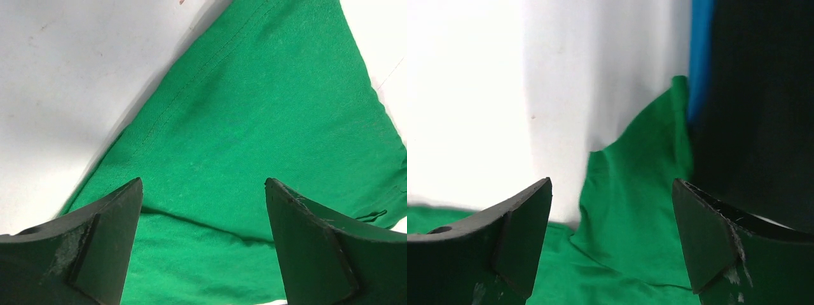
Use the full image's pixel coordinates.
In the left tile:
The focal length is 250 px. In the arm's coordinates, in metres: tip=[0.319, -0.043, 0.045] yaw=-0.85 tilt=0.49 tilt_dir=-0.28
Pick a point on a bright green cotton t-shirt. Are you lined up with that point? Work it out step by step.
Bright green cotton t-shirt: pixel (268, 126)
Spot straight below the gripper: (181, 152)
Error right in the picture ≈ 0.073 m
Error up in the picture ≈ 0.003 m
Picture right, in the arm's axes = (cos(yaw), sin(yaw)) = (cos(-0.85), sin(-0.85)) = (0.660, -0.751)
Picture up, in the arm's axes = (-sin(yaw), cos(yaw)) = (0.751, 0.660)
Move = error right × picture right + error up × picture up = 0.073 × (0.660, -0.751) + 0.003 × (0.751, 0.660) = (0.050, -0.053) m
Target = tip + move = (0.319, -0.043) + (0.050, -0.053) = (0.369, -0.096) m
Distance to move = √(0.050² + (-0.053)²) = 0.073 m
Lined up (within 0.02 m)? 0.073 ≥ 0.02, so no
